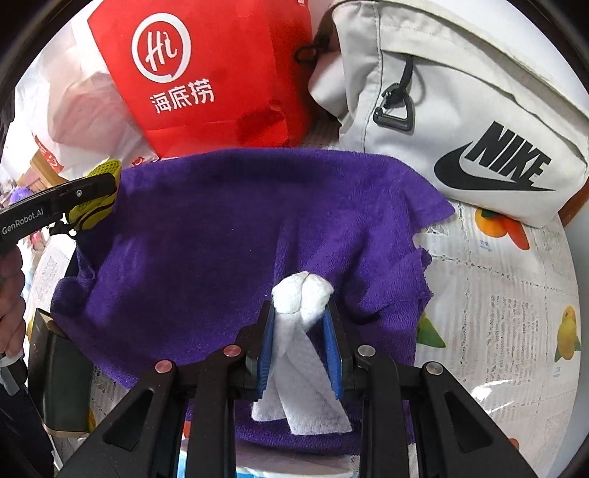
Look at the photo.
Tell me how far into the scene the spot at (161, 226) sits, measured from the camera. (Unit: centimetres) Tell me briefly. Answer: In this image, the depth of the spot at (161, 226) is roughly 19.9 cm.
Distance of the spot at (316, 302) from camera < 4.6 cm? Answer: No.
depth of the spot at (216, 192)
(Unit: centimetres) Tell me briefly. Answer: The camera is separated from the spot at (216, 192) by 20.9 cm.
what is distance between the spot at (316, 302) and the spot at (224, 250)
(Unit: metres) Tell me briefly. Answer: From the spot at (316, 302) to the spot at (224, 250) it is 0.100 m.
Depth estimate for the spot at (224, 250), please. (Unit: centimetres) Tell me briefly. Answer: Relative to the camera, the spot at (224, 250) sits at a depth of 17.8 cm.
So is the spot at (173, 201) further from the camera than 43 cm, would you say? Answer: No.
